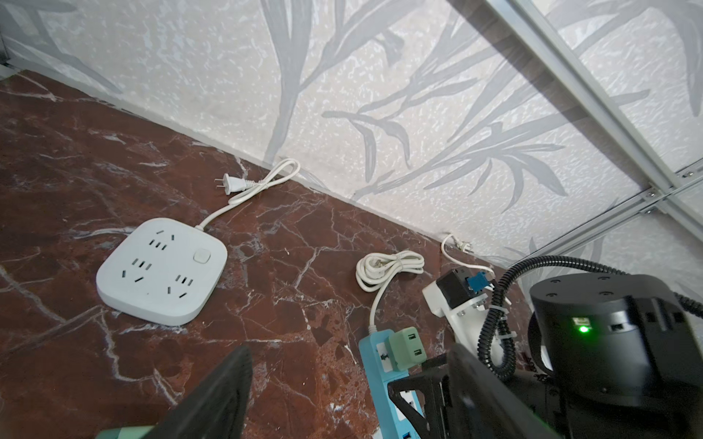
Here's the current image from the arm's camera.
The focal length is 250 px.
**Question:** Which is physically smaller: the white square socket block at (157,278), or the green plug at (404,343)?
**Answer:** green plug

**Question:** Which side of the green plug at (404,343) is the white square socket block at (157,278) on in the image, left or right?
**Answer:** left

